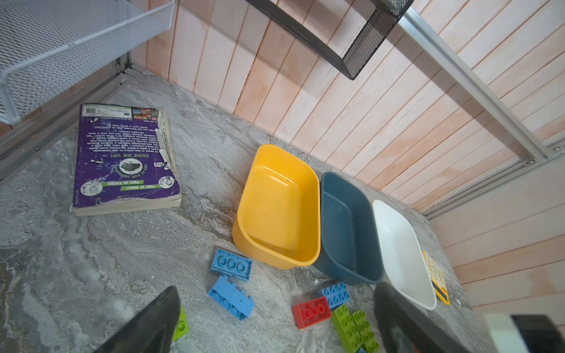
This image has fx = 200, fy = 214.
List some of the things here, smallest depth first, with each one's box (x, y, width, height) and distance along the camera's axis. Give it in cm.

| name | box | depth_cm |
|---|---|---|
| blue toy brick | [208, 275, 47, 46] | 27.5 |
| purple book | [72, 104, 109, 112] | 31.2 |
| blue toy brick | [211, 249, 41, 33] | 31.7 |
| red toy brick | [293, 296, 39, 33] | 33.2 |
| green toy brick | [331, 305, 32, 48] | 35.3 |
| green toy brick | [352, 309, 27, 44] | 36.5 |
| blue toy brick | [321, 283, 29, 26] | 37.8 |
| yellow plastic bin | [232, 144, 88, 125] | 42.0 |
| dark blue plastic bin | [313, 172, 71, 113] | 48.0 |
| white plastic bin | [372, 200, 65, 110] | 54.2 |
| yellow black object | [423, 251, 27, 54] | 60.0 |

